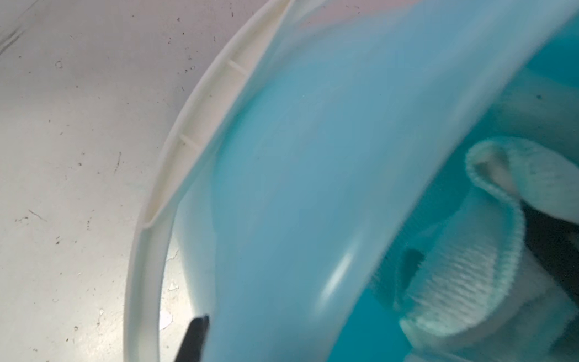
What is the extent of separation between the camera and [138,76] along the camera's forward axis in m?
0.23

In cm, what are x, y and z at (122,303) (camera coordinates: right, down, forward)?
(-11.1, 7.4, 24.2)

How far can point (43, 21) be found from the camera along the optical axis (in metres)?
0.20

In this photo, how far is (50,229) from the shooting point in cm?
21.8

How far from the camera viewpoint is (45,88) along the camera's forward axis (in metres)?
0.20

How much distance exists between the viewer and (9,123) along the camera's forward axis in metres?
0.20

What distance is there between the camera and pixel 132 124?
0.23 meters

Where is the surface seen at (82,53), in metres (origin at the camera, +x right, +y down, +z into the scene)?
(-0.130, -0.075, 0.211)

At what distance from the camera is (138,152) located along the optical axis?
0.23 m

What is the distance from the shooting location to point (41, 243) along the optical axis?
21.7 centimetres

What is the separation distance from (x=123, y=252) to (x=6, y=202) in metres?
0.08

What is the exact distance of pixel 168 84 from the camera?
23.5 centimetres

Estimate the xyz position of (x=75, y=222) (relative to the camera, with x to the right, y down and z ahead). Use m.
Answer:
(-0.136, 0.024, 0.224)
